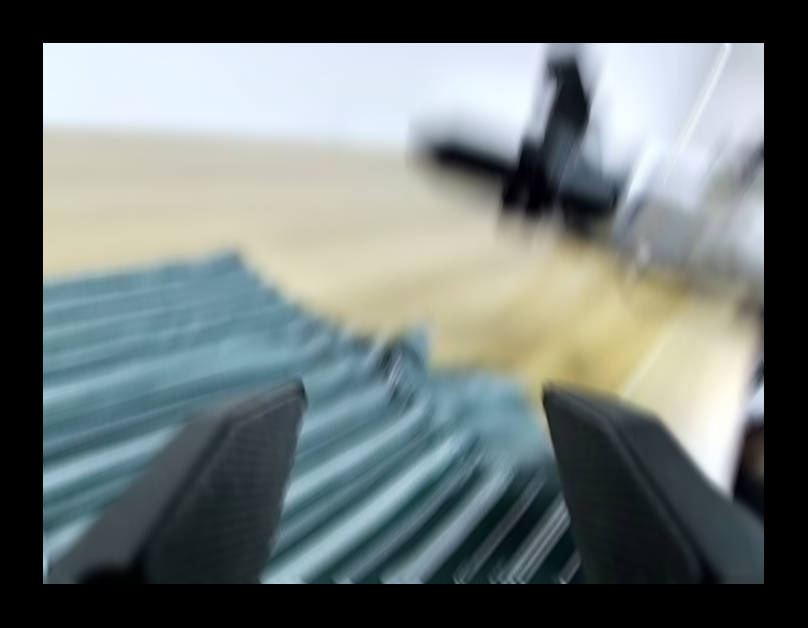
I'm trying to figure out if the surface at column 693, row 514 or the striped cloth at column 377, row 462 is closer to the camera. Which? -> the surface at column 693, row 514
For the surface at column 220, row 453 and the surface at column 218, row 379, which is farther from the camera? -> the surface at column 218, row 379
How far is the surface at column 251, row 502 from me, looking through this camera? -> 7.1 cm
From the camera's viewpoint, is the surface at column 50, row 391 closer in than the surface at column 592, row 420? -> no
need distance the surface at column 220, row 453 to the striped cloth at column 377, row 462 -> 18.0 cm
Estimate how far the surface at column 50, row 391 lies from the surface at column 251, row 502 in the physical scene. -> 23.0 cm
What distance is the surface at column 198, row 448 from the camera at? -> 6.2 cm
